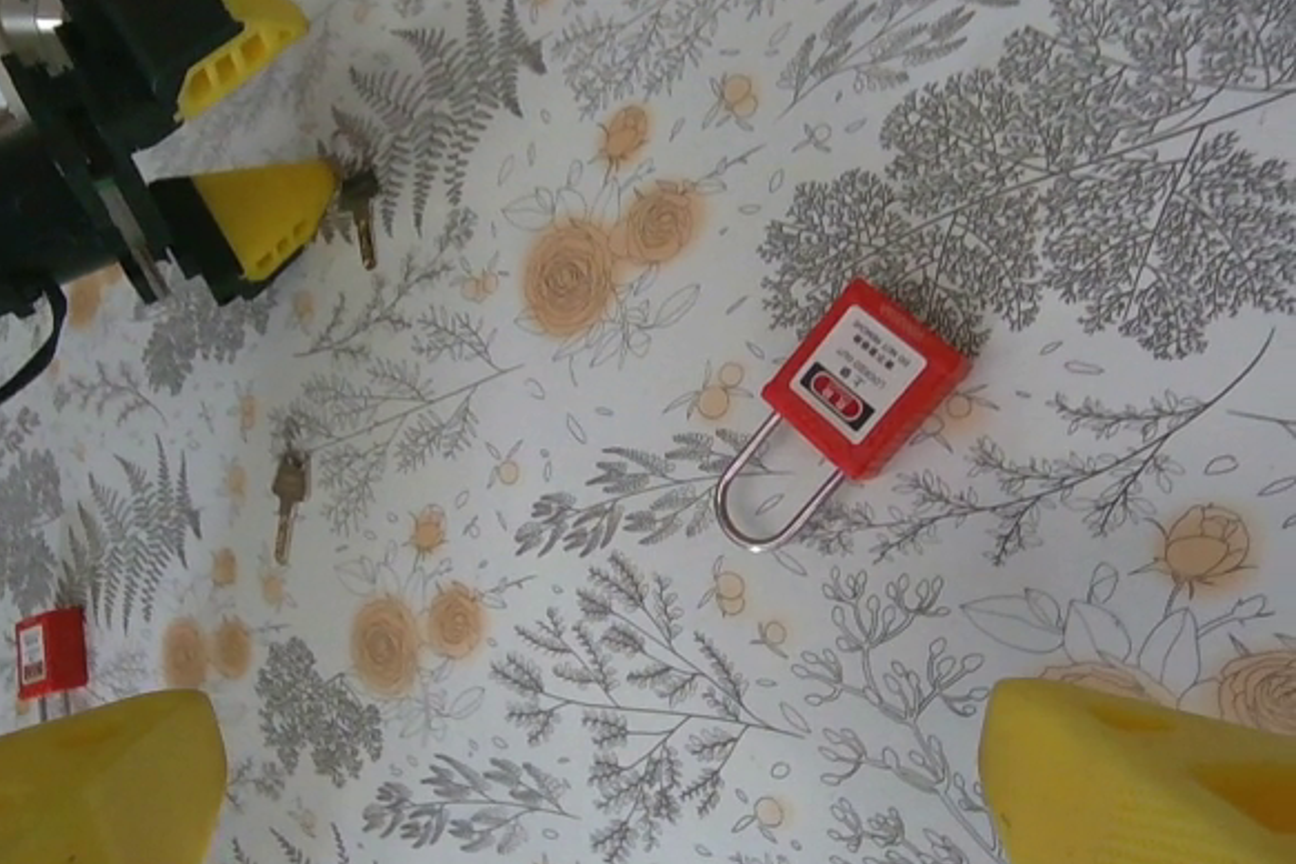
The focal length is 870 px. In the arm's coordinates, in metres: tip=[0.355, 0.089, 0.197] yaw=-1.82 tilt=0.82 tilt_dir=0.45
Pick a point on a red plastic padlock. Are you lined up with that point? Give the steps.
Red plastic padlock: pixel (863, 385)
Spot straight below the gripper: (966, 601)
Offset right in the image: about -0.018 m
Offset up in the image: about 0.060 m
Image right, in the arm's axes = (cos(yaw), sin(yaw)) = (cos(-1.82), sin(-1.82)) = (-0.247, -0.969)
Image up, in the arm's axes = (-sin(yaw), cos(yaw)) = (0.969, -0.247)
Move = offset right * image right + offset up * image up = -0.018 * (-0.247, -0.969) + 0.060 * (0.969, -0.247) = (0.063, 0.003) m
New position = tip + move = (0.355, 0.089) + (0.063, 0.003) = (0.418, 0.092) m
Length of the move = sqrt(0.063^2 + 0.003^2) = 0.063 m
Lined up (within 0.02 m)? 0.063 >= 0.02, so no
